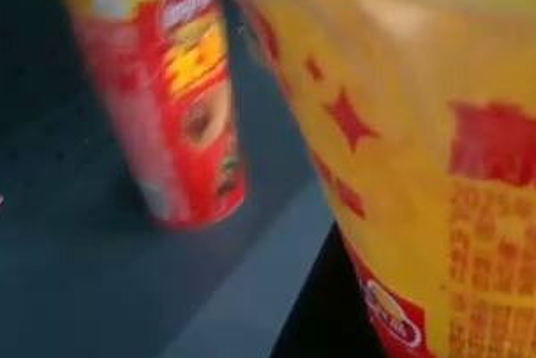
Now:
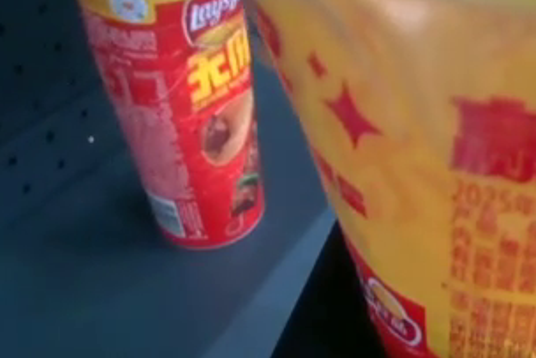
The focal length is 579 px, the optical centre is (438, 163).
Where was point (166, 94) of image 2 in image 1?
[148, 85]
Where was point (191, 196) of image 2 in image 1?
[175, 178]
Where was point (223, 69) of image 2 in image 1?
[200, 60]
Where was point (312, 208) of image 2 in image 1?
[290, 186]
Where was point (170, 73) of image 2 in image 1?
[150, 66]
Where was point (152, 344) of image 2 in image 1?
[142, 314]
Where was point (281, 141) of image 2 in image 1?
[263, 135]
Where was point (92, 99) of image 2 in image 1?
[86, 97]
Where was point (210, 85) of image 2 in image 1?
[189, 75]
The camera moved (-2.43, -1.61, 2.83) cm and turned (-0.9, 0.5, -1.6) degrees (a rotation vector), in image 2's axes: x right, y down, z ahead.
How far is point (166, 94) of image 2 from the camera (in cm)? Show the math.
In image 1: (148, 85)
Lens distortion: small
With the camera's turn undone = (148, 85) rotated by (0.9, -0.5, 1.6) degrees = (143, 67)
Shift in y = 67 - 94 = -27 px
Pixels from centre = 67 - 163 = -96 px
Depth = (focal length * move down - pixels from centre * move ahead) / shift = (579 * (-1.61) - (-96) * 2.83) / (-27) = (-932.19 - (-271.68)) / (-27) = -660.51 / (-27) = 24.5 cm
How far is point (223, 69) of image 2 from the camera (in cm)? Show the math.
In image 1: (200, 60)
Lens distortion: small
With the camera's turn undone = (200, 60) rotated by (0.9, -0.5, 1.6) degrees = (196, 43)
Shift in x = 196 - 223 = -27 px
Pixels from centre = 196 - 438 = -242 px
Depth = (focal length * move right - pixels from centre * move ahead) / shift = (579 * (-2.43) - (-242) * 2.83) / (-27) = (-1406.97 - (-684.86)) / (-27) = -722.11 / (-27) = 26.7 cm
